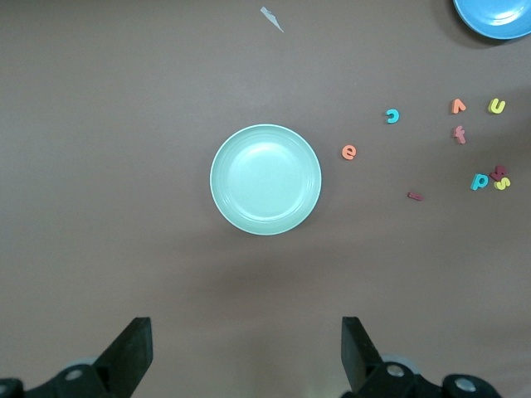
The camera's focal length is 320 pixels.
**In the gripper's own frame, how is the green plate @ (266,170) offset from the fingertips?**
right 0.7 cm, up 8.3 cm, forward 43.1 cm

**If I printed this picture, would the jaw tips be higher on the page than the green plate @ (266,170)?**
no

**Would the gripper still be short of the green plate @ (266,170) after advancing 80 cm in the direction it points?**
no

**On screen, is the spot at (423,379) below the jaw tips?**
yes

